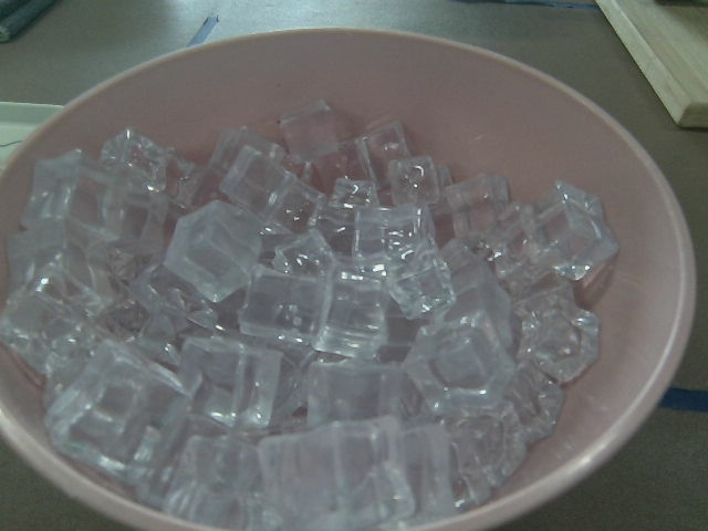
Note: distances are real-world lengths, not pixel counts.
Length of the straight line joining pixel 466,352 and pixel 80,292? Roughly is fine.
About 117 mm.
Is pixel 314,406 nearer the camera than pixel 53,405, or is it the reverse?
Pixel 53,405 is closer.
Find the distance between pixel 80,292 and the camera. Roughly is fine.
Pixel 80,292 sits about 153 mm away.
